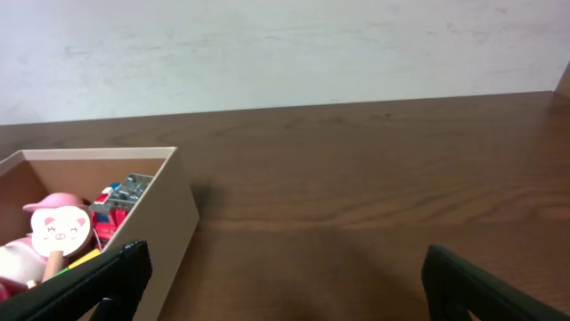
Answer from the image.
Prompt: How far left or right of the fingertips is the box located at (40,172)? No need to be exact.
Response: 0.27 metres to the left

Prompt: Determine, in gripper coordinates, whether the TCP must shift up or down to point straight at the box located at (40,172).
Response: down

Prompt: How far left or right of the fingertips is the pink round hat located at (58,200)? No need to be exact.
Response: 0.23 metres to the left

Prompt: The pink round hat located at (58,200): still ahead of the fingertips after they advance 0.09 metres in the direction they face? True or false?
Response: true

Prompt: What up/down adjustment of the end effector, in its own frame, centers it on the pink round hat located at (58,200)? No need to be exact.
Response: 0.09 metres down

